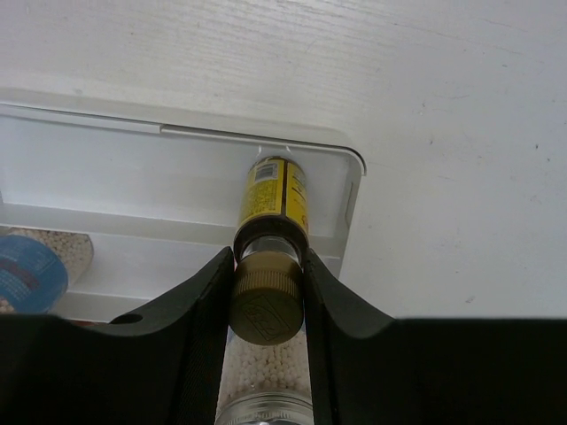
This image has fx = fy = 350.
Question: Tell me the distance from the viewpoint to the surface at (284,107). Reply in plain English.
Answer: 24.7 centimetres.

Question: Could you tell me how far apart the surface at (238,61) and the surface at (162,212) really are? Reply in plain English.
Answer: Roughly 12.5 centimetres.

Question: Let me know the depth of the surface at (250,233). Reply in plain English.
Answer: 15.6 centimetres from the camera.

Question: Guess how far the surface at (238,61) is from the lens. Reply in plain English.
Answer: Estimated at 23.4 centimetres.

